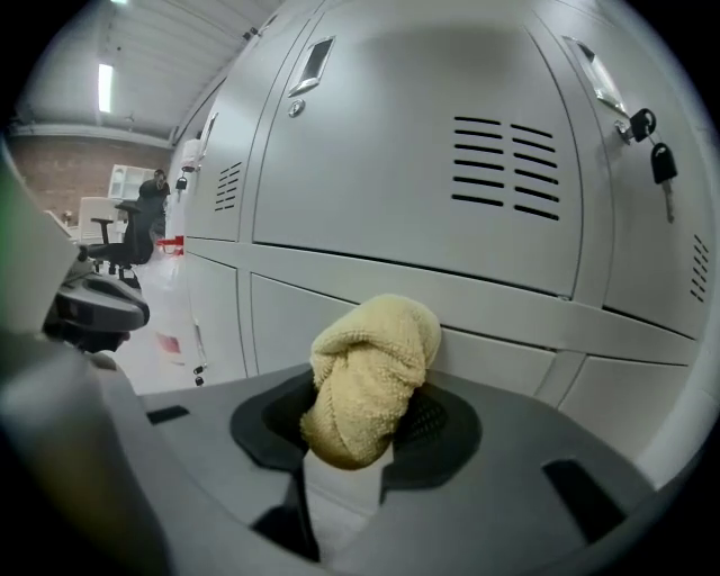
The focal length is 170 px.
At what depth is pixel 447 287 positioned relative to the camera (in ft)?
0.299

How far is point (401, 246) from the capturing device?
0.099 meters

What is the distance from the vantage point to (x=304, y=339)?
14.1 centimetres

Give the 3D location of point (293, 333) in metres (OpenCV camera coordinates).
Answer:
(-0.062, 0.045, 0.146)

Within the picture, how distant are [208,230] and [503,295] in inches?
13.91

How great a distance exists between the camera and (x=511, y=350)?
0.256ft

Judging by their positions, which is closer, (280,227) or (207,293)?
(280,227)

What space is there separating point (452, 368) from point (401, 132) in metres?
0.157

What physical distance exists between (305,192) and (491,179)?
0.128m

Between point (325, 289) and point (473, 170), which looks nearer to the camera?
point (473, 170)

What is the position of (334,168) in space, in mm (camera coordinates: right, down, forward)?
(-19, -85, 110)

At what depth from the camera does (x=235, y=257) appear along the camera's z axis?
0.570 feet

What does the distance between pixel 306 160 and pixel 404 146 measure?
8.0 cm

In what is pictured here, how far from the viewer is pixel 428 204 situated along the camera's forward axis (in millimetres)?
89

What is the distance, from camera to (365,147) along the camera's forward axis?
0.324 ft

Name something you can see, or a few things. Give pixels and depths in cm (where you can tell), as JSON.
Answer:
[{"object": "cloth", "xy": [368, 377]}, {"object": "locker door", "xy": [428, 169], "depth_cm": 8.6}]

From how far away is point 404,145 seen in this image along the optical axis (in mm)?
89

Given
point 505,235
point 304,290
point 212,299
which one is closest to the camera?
point 505,235
